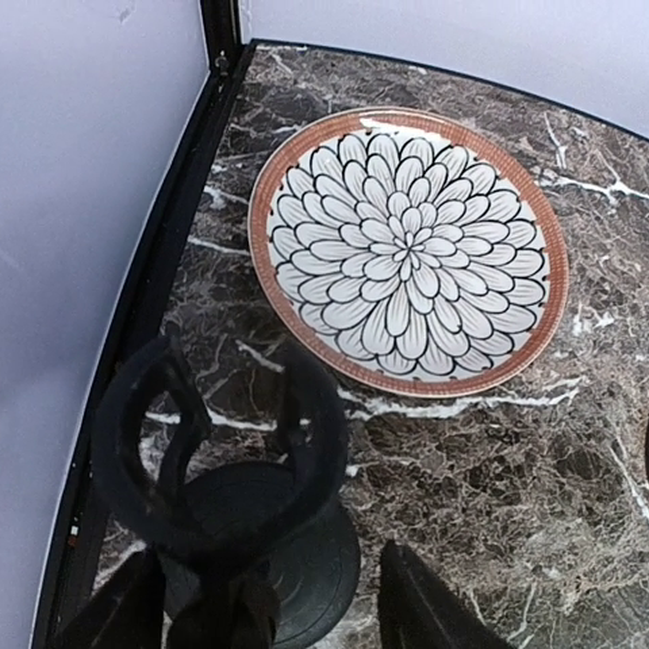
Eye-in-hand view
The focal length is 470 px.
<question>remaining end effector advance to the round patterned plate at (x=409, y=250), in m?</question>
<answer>0.218 meters along the approach axis.</answer>
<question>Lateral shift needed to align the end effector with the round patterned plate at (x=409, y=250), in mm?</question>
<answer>For the round patterned plate at (x=409, y=250): 91 millimeters to the right.</answer>
